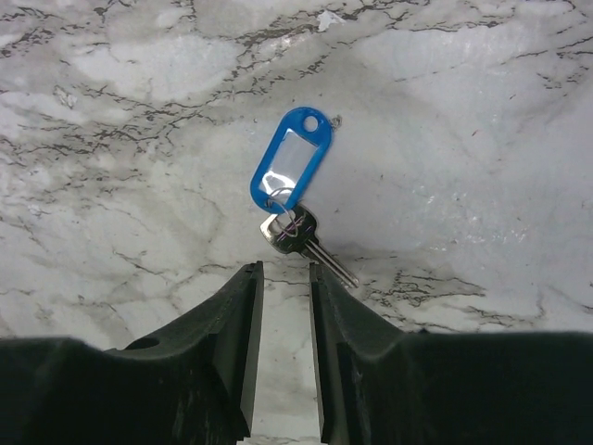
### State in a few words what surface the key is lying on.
A marbled surface

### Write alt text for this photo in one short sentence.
A key with a blue tag lies on a marbled surface in front of black gripper fingers.

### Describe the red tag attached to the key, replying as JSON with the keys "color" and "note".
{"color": "blue", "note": "The tag attached to the key is blue, not red."}

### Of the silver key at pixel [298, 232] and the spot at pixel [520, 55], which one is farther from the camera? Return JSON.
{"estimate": "silver key at pixel [298, 232]"}

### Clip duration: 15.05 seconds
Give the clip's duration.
15.05 seconds

